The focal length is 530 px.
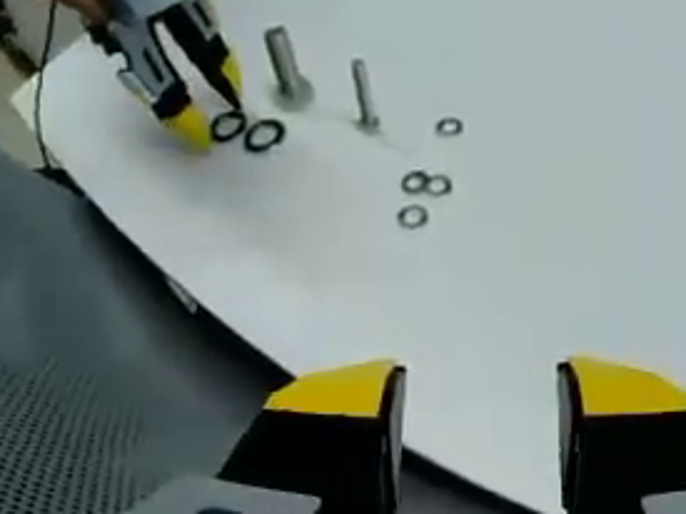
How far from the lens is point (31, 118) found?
51.3cm

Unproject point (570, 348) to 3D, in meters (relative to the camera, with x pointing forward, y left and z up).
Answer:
(0.267, -0.119, -0.054)

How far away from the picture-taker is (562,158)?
33.6 cm

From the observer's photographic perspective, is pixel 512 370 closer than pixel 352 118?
Yes

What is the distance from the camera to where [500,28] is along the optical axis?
43.1 cm

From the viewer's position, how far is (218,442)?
28.5 cm

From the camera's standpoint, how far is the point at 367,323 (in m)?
0.305

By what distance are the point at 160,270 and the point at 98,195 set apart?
0.107 m

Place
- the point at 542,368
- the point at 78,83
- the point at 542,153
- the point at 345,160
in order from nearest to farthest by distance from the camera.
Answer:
the point at 542,368
the point at 542,153
the point at 345,160
the point at 78,83

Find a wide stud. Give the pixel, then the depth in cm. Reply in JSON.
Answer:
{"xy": [288, 63], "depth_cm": 39.7}

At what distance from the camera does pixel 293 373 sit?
11.70 inches

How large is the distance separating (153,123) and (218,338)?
230mm

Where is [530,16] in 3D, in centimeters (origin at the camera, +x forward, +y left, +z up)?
(43.4, -17.3, 22.4)

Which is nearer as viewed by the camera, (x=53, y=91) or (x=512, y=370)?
(x=512, y=370)

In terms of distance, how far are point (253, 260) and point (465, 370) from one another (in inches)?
6.00

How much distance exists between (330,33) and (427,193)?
224mm

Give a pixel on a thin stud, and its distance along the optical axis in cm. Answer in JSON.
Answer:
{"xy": [365, 91], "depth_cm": 36.3}

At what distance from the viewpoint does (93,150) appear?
1.480 feet

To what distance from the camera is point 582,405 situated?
9.0cm
